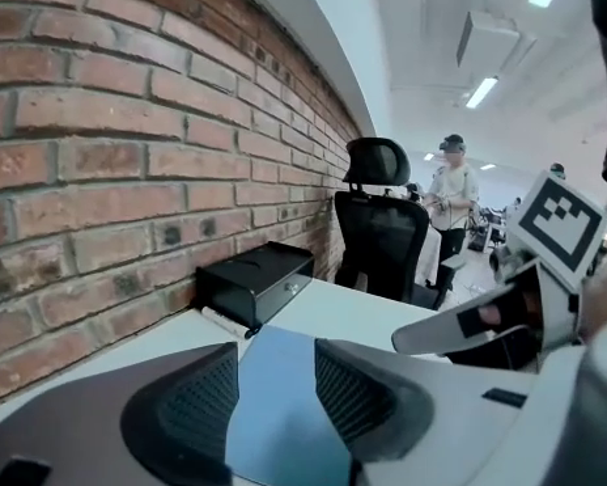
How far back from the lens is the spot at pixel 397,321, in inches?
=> The camera is 15 inches from the spot at pixel 397,321.
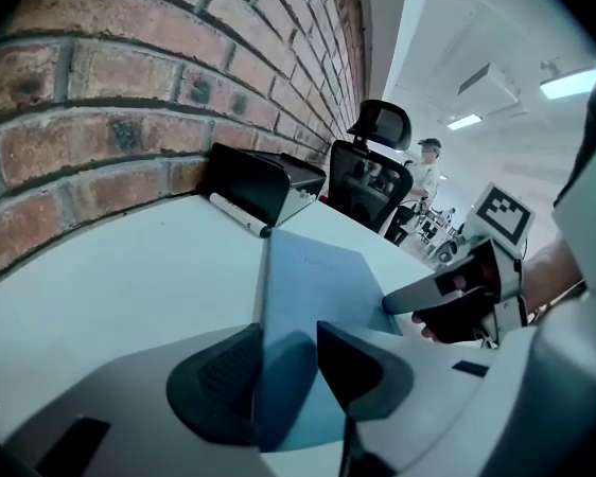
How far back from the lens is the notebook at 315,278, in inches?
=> The camera is 6 inches from the notebook at 315,278.
